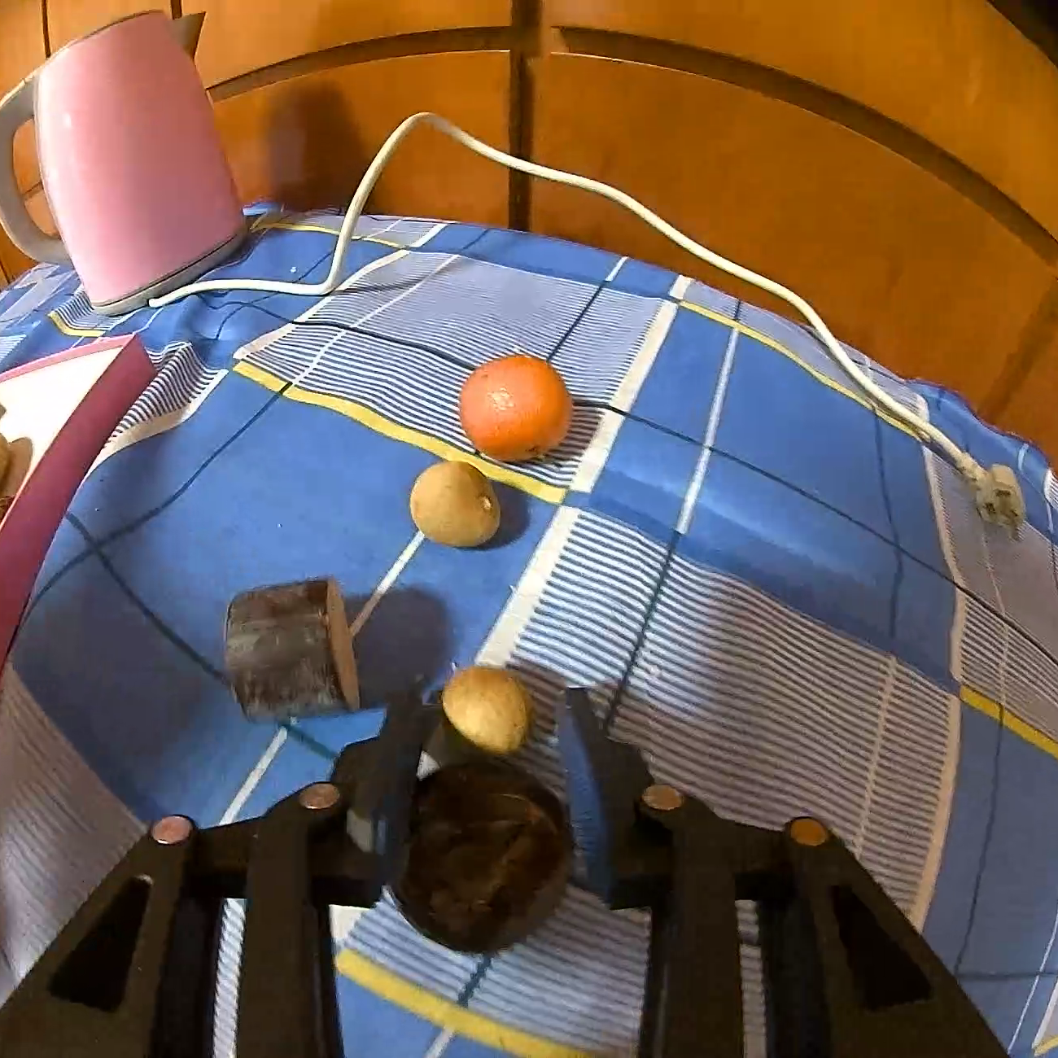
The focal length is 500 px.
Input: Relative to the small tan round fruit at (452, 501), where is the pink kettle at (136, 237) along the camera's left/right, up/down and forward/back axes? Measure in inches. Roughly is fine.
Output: 9 in left / 8 in up / 3 in forward
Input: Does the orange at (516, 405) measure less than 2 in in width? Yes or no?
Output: Yes
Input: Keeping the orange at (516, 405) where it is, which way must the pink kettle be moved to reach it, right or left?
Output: Right
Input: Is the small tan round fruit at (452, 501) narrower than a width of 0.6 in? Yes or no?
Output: No
